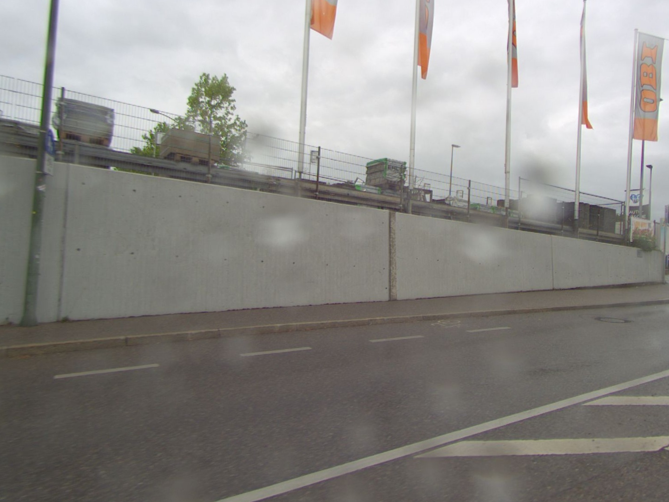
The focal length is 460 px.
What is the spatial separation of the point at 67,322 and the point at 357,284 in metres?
5.78

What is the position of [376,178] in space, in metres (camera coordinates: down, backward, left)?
(-1.86, -12.21, -1.14)

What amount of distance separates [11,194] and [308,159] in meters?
5.61

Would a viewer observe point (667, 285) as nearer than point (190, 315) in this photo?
No

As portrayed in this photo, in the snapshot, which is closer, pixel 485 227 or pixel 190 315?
pixel 190 315

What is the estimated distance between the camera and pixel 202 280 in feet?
28.8

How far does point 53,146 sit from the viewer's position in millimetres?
7795

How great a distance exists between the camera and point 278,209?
9.73 m

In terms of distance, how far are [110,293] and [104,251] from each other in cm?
69

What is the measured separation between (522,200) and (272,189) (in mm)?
9391

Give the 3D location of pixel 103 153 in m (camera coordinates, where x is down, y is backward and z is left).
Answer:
(-1.76, -8.71, 4.31)

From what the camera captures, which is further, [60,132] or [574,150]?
[574,150]

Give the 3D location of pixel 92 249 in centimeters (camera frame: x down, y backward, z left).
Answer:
(-3, -782, 404)

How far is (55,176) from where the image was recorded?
7.60 meters

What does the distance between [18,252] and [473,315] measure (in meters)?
7.91

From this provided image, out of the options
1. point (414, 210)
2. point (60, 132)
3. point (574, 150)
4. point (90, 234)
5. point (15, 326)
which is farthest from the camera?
point (574, 150)

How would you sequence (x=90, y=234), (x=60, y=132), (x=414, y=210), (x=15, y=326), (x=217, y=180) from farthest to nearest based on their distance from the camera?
(x=414, y=210), (x=217, y=180), (x=60, y=132), (x=90, y=234), (x=15, y=326)

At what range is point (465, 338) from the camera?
12.9 metres

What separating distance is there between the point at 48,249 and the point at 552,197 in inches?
606

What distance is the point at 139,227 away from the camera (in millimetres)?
8242

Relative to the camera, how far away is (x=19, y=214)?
7337 millimetres

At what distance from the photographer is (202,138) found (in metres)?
9.72

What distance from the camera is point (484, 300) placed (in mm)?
10589
